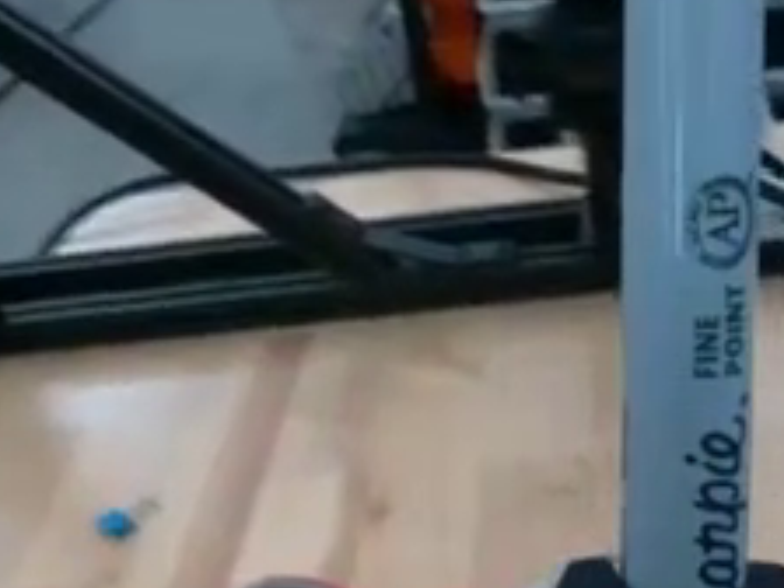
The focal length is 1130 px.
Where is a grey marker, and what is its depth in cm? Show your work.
Position in the image: (687, 306)
Endpoints: (621, 435), (750, 436)
Span in the image = √((750 - 621)² + (436 - 435)²) = 129 px
Actual span ≈ 1.1 cm
Depth = focal length × actual span / span in the image = 1130 × 1.1 / 129 = 9.6 cm
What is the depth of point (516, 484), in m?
0.457
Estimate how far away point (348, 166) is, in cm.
72.5
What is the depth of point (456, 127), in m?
2.538
